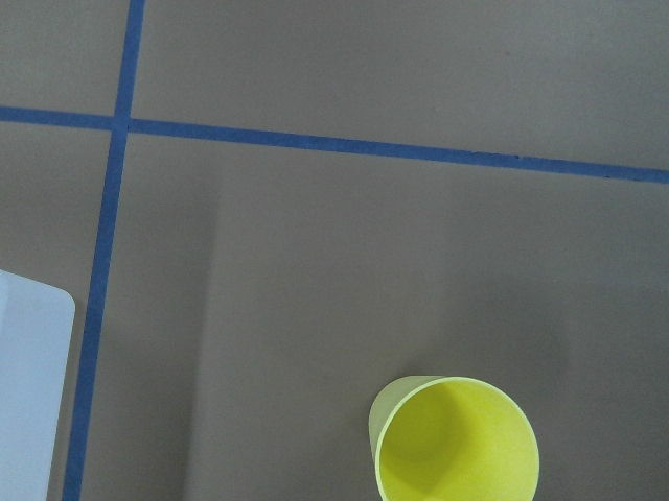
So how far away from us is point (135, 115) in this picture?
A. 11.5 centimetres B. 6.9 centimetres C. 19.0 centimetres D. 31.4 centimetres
D
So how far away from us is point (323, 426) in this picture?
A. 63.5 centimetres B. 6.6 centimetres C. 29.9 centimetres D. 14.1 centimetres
C
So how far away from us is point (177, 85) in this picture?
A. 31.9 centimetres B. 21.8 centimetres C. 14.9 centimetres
A
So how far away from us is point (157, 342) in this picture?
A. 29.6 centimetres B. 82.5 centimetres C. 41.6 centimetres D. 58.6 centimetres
A
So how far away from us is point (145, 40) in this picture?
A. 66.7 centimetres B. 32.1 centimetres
B
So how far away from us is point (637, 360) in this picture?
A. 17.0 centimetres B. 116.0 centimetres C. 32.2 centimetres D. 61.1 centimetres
C
